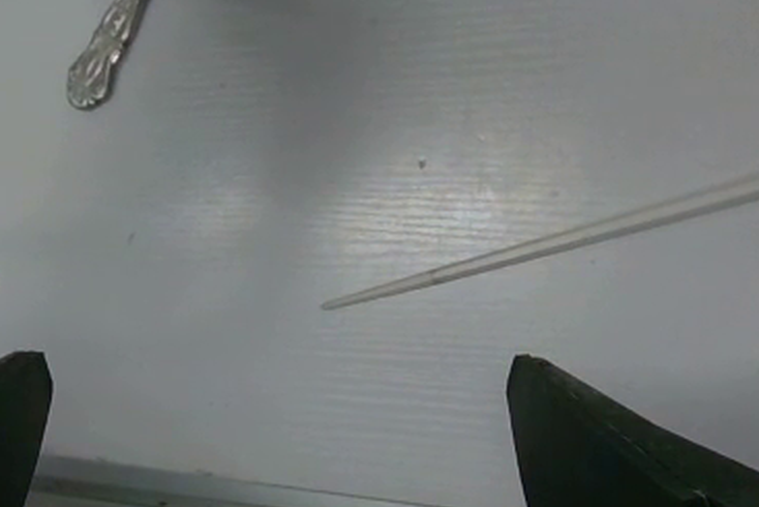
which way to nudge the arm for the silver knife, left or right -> left
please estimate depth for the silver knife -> 40cm
